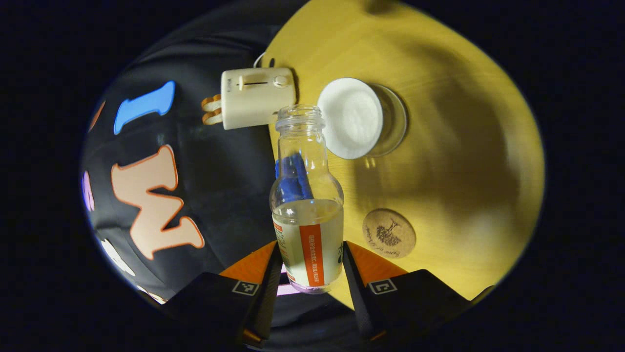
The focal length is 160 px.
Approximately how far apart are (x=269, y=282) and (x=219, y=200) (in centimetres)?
45.1

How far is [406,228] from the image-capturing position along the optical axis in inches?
6.59

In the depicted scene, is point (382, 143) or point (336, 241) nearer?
point (336, 241)

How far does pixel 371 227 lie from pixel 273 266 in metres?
0.17

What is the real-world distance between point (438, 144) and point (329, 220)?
0.437ft

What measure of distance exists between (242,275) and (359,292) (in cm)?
7.1

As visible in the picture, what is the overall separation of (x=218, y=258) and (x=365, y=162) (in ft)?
1.91

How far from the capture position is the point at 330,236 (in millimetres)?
100

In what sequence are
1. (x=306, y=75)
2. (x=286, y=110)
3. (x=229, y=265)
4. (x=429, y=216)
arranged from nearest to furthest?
(x=286, y=110)
(x=429, y=216)
(x=306, y=75)
(x=229, y=265)

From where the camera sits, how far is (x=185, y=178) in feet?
1.21

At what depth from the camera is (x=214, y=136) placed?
1.378 feet

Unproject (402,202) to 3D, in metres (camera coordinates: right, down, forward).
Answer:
(0.110, 0.034, 0.168)

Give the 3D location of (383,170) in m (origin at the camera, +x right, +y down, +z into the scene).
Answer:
(0.089, -0.011, 0.183)

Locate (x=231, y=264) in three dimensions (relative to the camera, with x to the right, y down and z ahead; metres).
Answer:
(-0.303, 0.366, 0.443)

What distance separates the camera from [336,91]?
148 millimetres

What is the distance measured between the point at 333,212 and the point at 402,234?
141 millimetres

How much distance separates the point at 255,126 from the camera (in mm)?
493

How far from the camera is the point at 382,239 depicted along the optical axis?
0.671ft

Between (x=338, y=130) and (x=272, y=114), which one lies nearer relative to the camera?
(x=338, y=130)

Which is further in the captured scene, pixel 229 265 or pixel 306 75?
pixel 229 265

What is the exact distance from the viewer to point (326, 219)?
9.8cm

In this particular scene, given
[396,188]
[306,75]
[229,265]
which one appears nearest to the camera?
[396,188]

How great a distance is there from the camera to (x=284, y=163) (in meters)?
0.10
